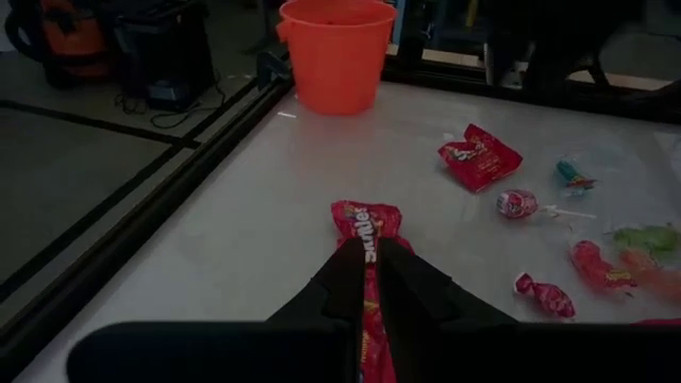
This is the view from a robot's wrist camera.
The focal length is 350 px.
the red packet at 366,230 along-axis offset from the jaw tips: 6.2 in
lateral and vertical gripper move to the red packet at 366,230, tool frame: right 0.3 in / down 2.6 in
